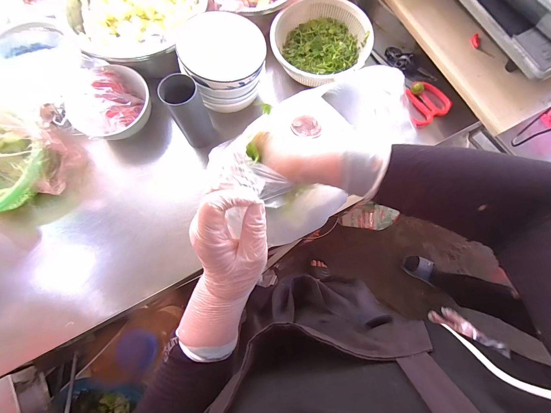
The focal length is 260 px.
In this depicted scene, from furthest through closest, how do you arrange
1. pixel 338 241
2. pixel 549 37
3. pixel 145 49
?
pixel 338 241
pixel 145 49
pixel 549 37

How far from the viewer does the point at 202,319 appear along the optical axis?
0.270 m

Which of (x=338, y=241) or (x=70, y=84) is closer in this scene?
(x=70, y=84)

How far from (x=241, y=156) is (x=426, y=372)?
214mm

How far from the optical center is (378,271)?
3.910 ft

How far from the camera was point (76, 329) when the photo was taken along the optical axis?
0.591 meters

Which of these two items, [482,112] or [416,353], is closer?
[416,353]

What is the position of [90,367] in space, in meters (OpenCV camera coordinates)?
(-0.809, 0.705, 1.154)

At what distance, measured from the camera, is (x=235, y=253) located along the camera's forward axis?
0.246 m

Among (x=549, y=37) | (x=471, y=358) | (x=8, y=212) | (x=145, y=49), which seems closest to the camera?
(x=471, y=358)

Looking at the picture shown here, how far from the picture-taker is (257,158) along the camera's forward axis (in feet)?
1.003

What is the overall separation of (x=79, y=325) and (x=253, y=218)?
2.004 ft

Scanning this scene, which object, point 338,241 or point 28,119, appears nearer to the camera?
point 28,119

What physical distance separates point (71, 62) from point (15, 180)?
11.18 inches

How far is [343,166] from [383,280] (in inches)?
42.30

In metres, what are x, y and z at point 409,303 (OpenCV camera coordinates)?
(0.599, 0.437, 1.184)

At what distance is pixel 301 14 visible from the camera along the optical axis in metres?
0.622

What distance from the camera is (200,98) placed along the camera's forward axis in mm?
442

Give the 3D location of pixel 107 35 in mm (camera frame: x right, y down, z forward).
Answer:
(-341, -347, 536)

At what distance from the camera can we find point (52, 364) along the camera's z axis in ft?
1.675

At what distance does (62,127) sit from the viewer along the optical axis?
1.461 feet

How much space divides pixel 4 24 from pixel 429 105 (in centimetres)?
88.7

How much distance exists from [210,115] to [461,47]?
0.499 metres
